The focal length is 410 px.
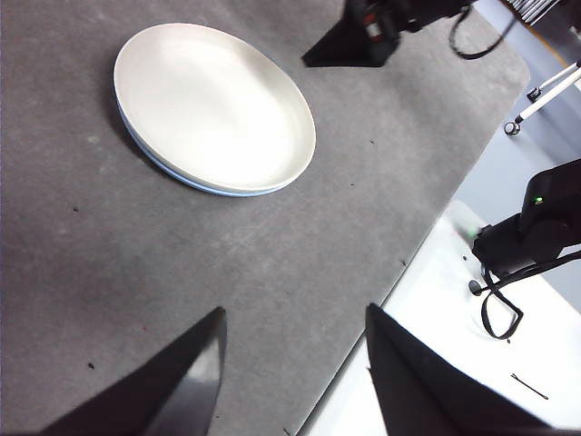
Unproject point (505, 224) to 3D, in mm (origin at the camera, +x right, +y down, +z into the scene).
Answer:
(255, 8, 508)

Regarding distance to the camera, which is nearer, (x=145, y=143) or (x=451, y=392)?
(x=451, y=392)

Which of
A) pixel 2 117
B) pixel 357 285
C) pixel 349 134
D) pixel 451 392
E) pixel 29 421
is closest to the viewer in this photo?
pixel 451 392

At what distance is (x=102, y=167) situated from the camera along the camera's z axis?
1.164 feet

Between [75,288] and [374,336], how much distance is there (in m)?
0.272

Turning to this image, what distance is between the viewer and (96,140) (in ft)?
1.190

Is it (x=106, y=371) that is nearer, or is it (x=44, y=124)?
(x=106, y=371)

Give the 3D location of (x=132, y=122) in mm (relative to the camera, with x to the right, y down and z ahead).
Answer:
(-144, -84, 362)

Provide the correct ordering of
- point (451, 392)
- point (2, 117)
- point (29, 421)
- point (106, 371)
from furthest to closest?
point (2, 117), point (106, 371), point (29, 421), point (451, 392)

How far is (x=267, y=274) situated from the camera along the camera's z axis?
0.383 metres

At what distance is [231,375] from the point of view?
33.2 centimetres

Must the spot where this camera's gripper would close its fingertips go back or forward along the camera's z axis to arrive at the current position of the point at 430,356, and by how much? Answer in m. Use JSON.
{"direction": "back", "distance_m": 0.034}

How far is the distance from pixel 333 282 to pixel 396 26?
9.58 inches

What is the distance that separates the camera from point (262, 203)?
0.415 m

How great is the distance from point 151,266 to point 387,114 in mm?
379

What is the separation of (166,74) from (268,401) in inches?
12.70

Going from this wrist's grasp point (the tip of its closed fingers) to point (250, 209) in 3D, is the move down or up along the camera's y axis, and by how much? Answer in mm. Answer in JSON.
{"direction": "up", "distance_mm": 39}

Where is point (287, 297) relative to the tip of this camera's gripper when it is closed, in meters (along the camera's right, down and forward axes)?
(-0.010, 0.044, 0.260)

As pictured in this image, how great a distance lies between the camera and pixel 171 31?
423 mm

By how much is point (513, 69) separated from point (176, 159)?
714 mm

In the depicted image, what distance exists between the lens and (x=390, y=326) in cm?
10.4

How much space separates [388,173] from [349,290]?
17.6 cm

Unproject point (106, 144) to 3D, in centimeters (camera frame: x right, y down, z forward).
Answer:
(-16.8, -6.5, 36.5)

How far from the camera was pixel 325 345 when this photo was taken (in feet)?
1.244

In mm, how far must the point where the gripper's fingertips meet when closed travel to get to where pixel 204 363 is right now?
34

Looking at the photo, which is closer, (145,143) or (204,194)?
(145,143)

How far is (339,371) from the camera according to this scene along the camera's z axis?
14.79 inches
